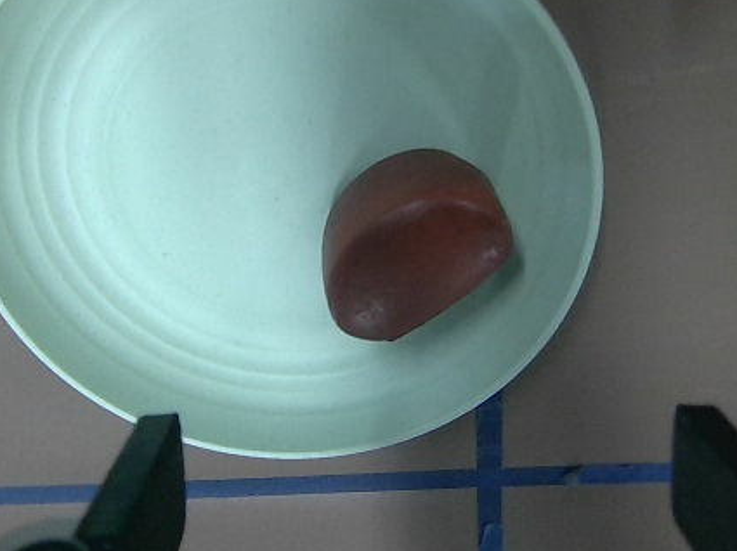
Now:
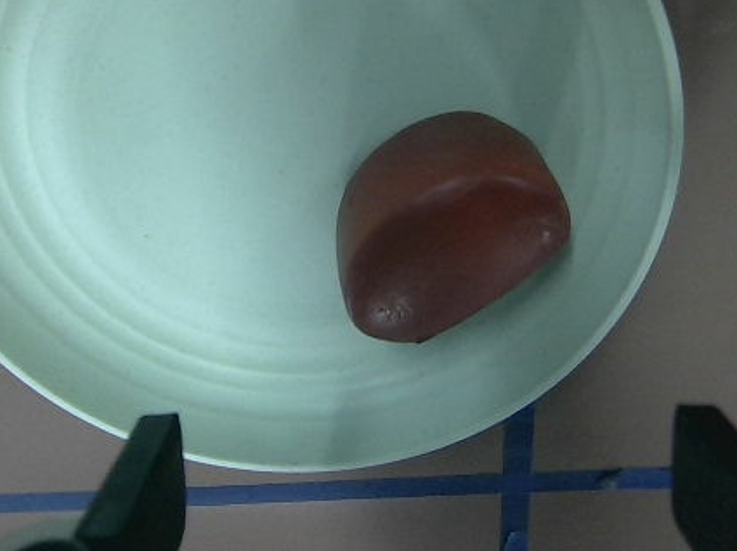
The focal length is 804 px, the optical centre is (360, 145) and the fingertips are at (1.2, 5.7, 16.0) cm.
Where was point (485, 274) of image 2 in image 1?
[443, 281]
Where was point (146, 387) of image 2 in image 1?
[163, 384]
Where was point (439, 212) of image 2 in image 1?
[403, 228]
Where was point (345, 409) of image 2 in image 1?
[334, 405]
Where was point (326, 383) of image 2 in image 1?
[317, 381]
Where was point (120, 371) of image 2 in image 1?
[141, 371]
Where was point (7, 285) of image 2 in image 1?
[48, 294]
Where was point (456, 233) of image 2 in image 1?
[417, 246]
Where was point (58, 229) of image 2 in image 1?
[90, 248]
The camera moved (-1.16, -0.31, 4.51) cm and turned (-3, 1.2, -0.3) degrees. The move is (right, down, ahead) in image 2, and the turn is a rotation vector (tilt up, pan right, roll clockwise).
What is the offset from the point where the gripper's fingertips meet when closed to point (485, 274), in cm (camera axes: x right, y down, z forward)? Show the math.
Same point in image 1: (443, 281)
Lens distortion: small
Corrected for the turn = (443, 281) rotated by (3, -1.2, 0.3) degrees = (425, 238)
Disparity in x = 425 - 485 = -60 px
Pixels from centre = 425 - 360 = 65 px
Depth = (focal length × move right - pixels from centre × move ahead) / disparity = (804 × (-1.16) - 65 × 4.51) / (-60) = (-932.64 - 293.15) / (-60) = -1225.79 / (-60) = 20.4 cm
Right of the camera = (x - centre x) × depth / focal length = (485 - 360) × 20.4 / 804 = 3.2 cm
Down from the camera = (y - centre y) × depth / focal length = (274 - 145) × 20.4 / 804 = 3.3 cm
Offset = (right, down, depth) - fingertips = (3.2, 3.3, 20.4) - (1.2, 5.7, 16.0) = (2.0, -2.4, 4.4) cm
Between the fingers? no
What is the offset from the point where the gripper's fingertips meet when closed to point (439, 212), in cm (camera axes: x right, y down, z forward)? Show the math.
Same point in image 1: (403, 228)
Lens distortion: small
Corrected for the turn = (403, 228) rotated by (3, -1.2, 0.3) degrees = (386, 186)
Disparity in x = 386 - 439 = -53 px
Pixels from centre = 386 - 360 = 26 px
Depth = (focal length × move right - pixels from centre × move ahead) / disparity = (804 × (-1.16) - 26 × 4.51) / (-53) = (-932.64 - 117.26) / (-53) = -1049.9 / (-53) = 19.8 cm
Right of the camera = (x - centre x) × depth / focal length = (439 - 360) × 19.8 / 804 = 1.9 cm
Down from the camera = (y - centre y) × depth / focal length = (212 - 145) × 19.8 / 804 = 1.7 cm
Offset = (right, down, depth) - fingertips = (1.9, 1.7, 19.8) - (1.2, 5.7, 16.0) = (0.7, -4.0, 3.8) cm
Between the fingers? no
